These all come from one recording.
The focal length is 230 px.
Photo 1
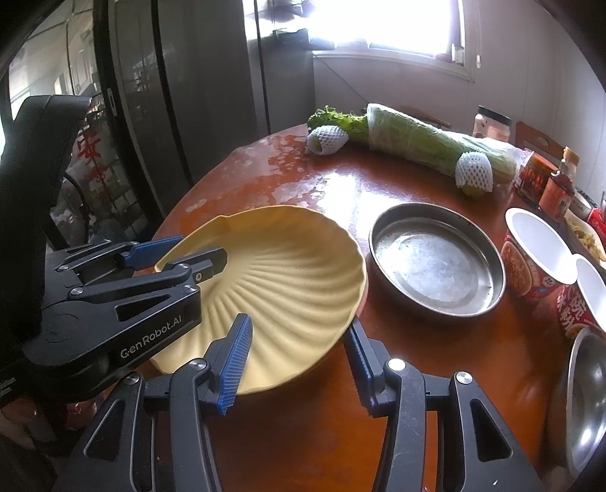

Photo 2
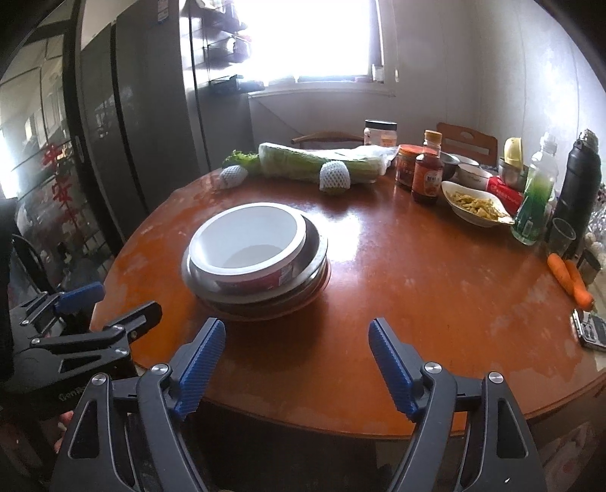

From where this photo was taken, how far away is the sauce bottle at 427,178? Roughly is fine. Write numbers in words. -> thirty-nine centimetres
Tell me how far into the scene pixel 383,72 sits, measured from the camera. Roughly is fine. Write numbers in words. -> one hundred centimetres
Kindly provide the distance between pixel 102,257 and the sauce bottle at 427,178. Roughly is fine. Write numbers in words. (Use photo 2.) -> two hundred one centimetres
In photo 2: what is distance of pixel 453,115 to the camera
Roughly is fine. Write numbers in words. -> one hundred three centimetres
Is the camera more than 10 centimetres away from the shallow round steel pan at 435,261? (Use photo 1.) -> yes
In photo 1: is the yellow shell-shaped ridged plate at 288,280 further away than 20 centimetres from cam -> no
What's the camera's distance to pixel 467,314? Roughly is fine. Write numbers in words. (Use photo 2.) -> twenty-two centimetres
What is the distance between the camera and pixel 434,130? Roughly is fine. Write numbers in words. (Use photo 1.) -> twenty-eight centimetres
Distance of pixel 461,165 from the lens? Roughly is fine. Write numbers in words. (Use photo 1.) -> twenty-six centimetres
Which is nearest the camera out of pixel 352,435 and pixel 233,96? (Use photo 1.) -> pixel 352,435
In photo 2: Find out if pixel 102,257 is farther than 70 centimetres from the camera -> yes
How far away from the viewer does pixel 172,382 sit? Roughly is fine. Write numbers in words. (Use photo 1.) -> six centimetres
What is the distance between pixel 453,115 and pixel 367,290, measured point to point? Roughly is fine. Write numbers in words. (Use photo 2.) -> one hundred fifty-two centimetres
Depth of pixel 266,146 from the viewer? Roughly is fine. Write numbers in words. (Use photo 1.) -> forty-three centimetres
